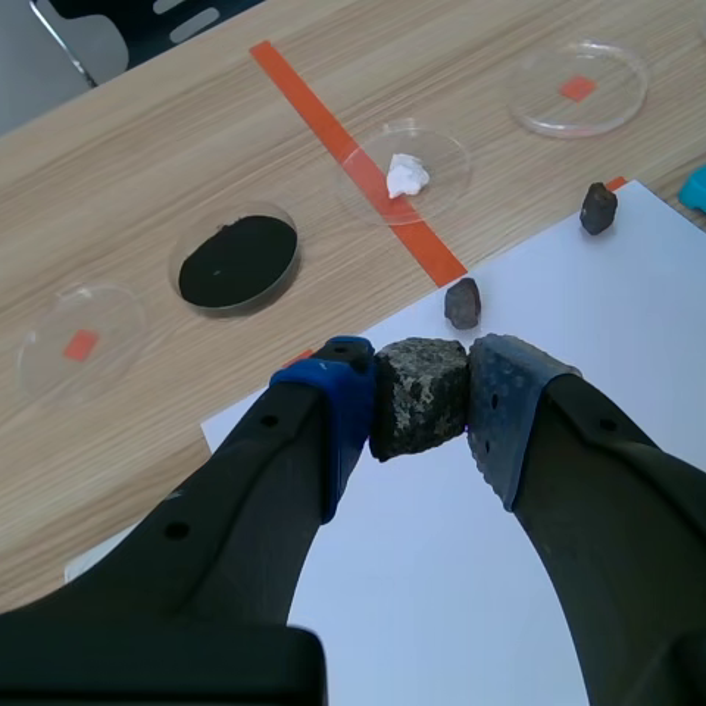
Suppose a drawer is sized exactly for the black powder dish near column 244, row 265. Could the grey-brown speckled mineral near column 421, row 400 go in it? yes
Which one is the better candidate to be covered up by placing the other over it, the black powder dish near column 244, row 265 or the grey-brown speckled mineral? the grey-brown speckled mineral
